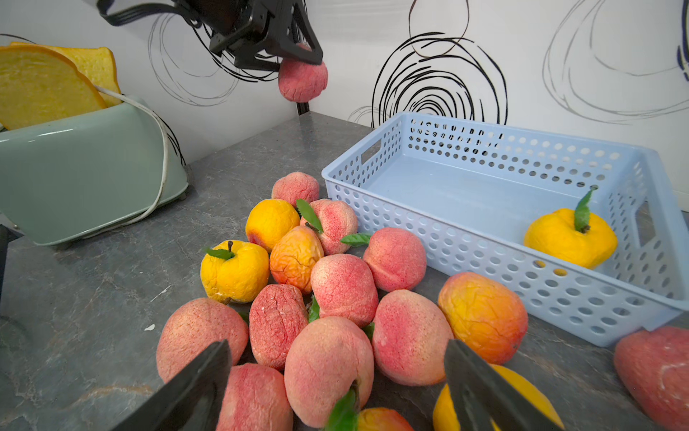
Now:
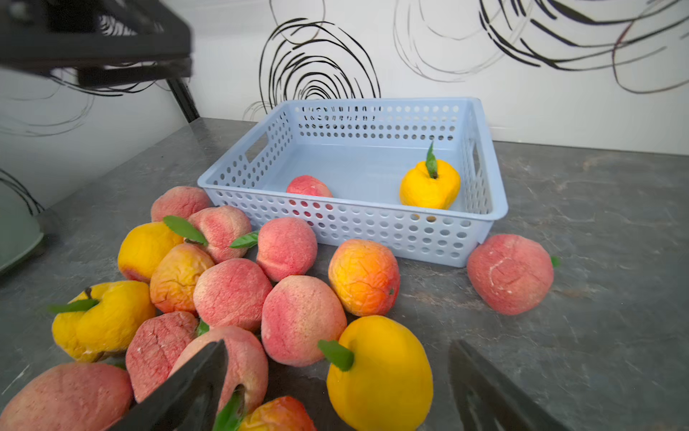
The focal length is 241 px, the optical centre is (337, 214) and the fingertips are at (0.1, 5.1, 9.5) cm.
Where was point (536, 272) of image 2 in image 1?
out of view
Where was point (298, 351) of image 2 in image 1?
[411, 371]
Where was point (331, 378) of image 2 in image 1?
[443, 413]
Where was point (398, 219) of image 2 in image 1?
[535, 268]
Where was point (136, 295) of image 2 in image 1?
[261, 259]
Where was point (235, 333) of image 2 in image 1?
[355, 329]
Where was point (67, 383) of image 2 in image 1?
[213, 317]
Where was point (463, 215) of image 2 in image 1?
[636, 291]
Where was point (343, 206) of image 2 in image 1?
[468, 235]
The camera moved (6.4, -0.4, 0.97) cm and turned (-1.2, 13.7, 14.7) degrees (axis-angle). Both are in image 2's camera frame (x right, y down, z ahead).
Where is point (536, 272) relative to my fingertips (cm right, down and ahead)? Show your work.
Same point in image 1: out of view, so can't triangulate
Depth ≈ 19.9 cm
Right of the camera ≈ 16.5 cm
Down from the camera ≈ 4.5 cm
From the fingertips = (right, down, depth) − fingertips = (16.5, 4.5, 19.9) − (0.1, 5.1, 9.5) = (16.4, -0.6, 10.4) cm
Between the fingers? no
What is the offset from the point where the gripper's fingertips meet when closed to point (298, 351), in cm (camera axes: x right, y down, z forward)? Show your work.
Same point in image 1: (411, 371)
Lens distortion: small
Without the rotation = (411, 371) rotated by (1.2, -13.7, -14.7) degrees = (385, 340)
Shift in x = 385 − 298 = 87 px
Pixels from centre = 385 − 337 = 48 px
Depth = (focal length × move right − pixels from centre × move ahead) ÷ shift = (241 × 6.4 − 48 × 0.97) ÷ 87 = (1542.4 − 46.56) ÷ 87 = 1495.84 ÷ 87 = 17.2 cm
Right of the camera ≈ -2.8 cm
Down from the camera ≈ 9.2 cm
From the fingertips = (right, down, depth) − fingertips = (-2.8, 9.2, 17.2) − (0.1, 5.1, 9.5) = (-2.9, 4.1, 7.7) cm
Between the fingers? no
